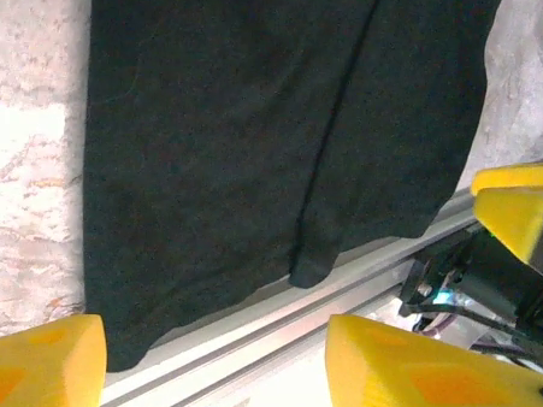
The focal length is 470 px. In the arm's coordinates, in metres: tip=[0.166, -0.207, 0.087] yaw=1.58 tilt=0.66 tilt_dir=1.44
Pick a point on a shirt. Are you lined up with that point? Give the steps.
Shirt: at (276, 80)
Going straight down, the gripper lands at: (60, 175)
Gap right in the image: about 0.083 m
Gap up in the image: about 0.014 m
Image right, in the arm's axes = (cos(yaw), sin(yaw)) = (cos(1.58), sin(1.58)) = (-0.009, 1.000)
Image up, in the arm's axes = (-sin(yaw), cos(yaw)) = (-1.000, -0.009)
Move = gap right * image right + gap up * image up = 0.083 * (-0.009, 1.000) + 0.014 * (-1.000, -0.009) = (-0.015, 0.083) m
Target = tip + move = (0.166, -0.207) + (-0.015, 0.083) = (0.151, -0.124) m
Length of the move = sqrt((-0.015)^2 + 0.083^2) = 0.084 m
Lined up (within 0.02 m)? 0.084 >= 0.02, so no
